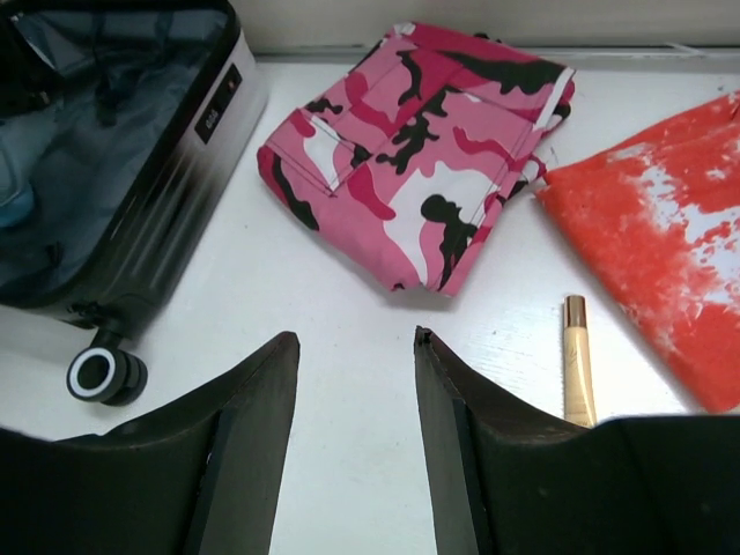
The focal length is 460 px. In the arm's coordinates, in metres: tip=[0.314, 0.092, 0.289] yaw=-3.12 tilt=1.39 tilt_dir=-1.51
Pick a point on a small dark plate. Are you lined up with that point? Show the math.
Small dark plate: pixel (217, 102)
Going straight down, the gripper lands at: (437, 457)
Gap right in the image ≈ -0.200 m
Gap up in the image ≈ 0.359 m
Image right, in the arm's axes = (cos(yaw), sin(yaw)) = (cos(-3.12), sin(-3.12)) = (-1.000, -0.022)
Image up, in the arm's axes = (-sin(yaw), cos(yaw)) = (0.022, -1.000)
Move = gap right * image right + gap up * image up = -0.200 * (-1.000, -0.022) + 0.359 * (0.022, -1.000) = (0.208, -0.355) m
Goal = tip + move = (0.314, 0.092) + (0.208, -0.355) = (0.522, -0.263) m
Length of the move = sqrt(0.208^2 + (-0.355)^2) = 0.411 m
Lined up (within 0.02 m)? 0.411 >= 0.02, so no
